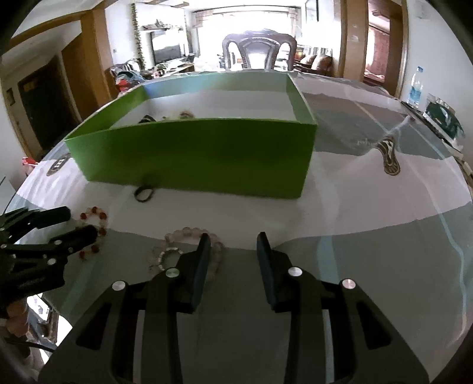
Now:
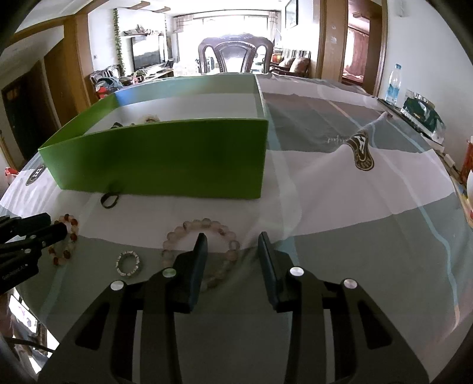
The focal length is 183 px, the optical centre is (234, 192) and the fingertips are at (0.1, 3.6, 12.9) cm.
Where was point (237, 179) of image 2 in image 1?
[281, 179]
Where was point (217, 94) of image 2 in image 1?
[251, 91]
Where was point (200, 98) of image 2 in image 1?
[234, 95]
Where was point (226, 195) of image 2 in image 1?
[267, 193]
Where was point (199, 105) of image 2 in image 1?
[233, 102]
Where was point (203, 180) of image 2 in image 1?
[247, 178]
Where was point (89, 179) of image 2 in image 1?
[119, 171]
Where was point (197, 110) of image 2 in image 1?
[232, 107]
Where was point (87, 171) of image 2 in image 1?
[116, 163]
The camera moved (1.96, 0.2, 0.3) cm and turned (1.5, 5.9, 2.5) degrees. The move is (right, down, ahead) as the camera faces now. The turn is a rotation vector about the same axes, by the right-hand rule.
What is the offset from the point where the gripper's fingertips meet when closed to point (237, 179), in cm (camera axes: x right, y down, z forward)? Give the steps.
Same point in image 1: (281, 179)
Lens distortion: small
Without the rotation = (281, 179) rotated by (-1.5, -5.9, -2.5) degrees = (261, 182)
Disparity in x = 261 - 237 = 24 px
Pixels from centre = 261 - 234 = 27 px
Depth = (focal length * move right - pixels from centre * move ahead) / disparity = (183 * 1.96 - 27 * 0.3) / 24 = (358.68 - 8.1) / 24 = 350.58 / 24 = 14.6 cm
Right of the camera = (x - centre x) * depth / focal length = (237 - 234) * 14.6 / 183 = 0.2 cm
Down from the camera = (y - centre y) * depth / focal length = (179 - 192) * 14.6 / 183 = -1.0 cm
Offset = (right, down, depth) - fingertips = (0.2, -1.0, 14.6) - (0.1, 3.6, 12.9) = (0.1, -4.6, 1.7) cm
If I closed now, would that point be between the fingertips? no
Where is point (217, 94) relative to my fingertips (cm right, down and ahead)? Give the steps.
Same point in image 1: (251, 91)
Lens distortion: too large to triangulate
Estimated depth ~ 27.5 cm
Right of the camera ~ -2.8 cm
Down from the camera ~ -16.5 cm
Offset = (right, down, depth) - fingertips = (-2.8, -16.5, 27.5) - (0.1, 3.6, 12.9) = (-2.9, -20.1, 14.6) cm
If I closed now, would that point be between the fingertips? no
